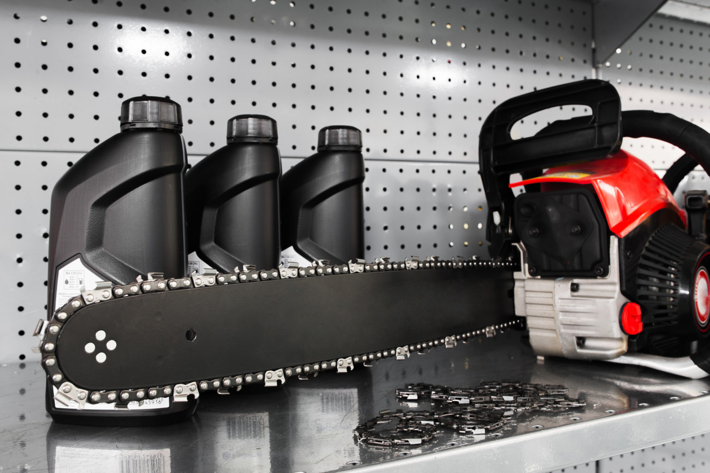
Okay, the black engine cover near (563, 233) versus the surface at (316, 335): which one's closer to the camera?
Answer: Of the black engine cover near (563, 233) and the surface at (316, 335), the shallower in depth is the surface at (316, 335).
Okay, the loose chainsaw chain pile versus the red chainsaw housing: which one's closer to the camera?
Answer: Of the loose chainsaw chain pile and the red chainsaw housing, the shallower in depth is the loose chainsaw chain pile.
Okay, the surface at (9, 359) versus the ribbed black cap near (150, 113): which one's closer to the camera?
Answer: Of the surface at (9, 359) and the ribbed black cap near (150, 113), the shallower in depth is the ribbed black cap near (150, 113).
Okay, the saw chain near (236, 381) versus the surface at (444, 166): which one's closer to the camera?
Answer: Of the saw chain near (236, 381) and the surface at (444, 166), the shallower in depth is the saw chain near (236, 381).
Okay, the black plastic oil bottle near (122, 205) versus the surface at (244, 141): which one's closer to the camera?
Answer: Of the black plastic oil bottle near (122, 205) and the surface at (244, 141), the shallower in depth is the black plastic oil bottle near (122, 205).
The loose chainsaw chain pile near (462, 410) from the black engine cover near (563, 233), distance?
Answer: The distance of the loose chainsaw chain pile near (462, 410) from the black engine cover near (563, 233) is about 219 millimetres.
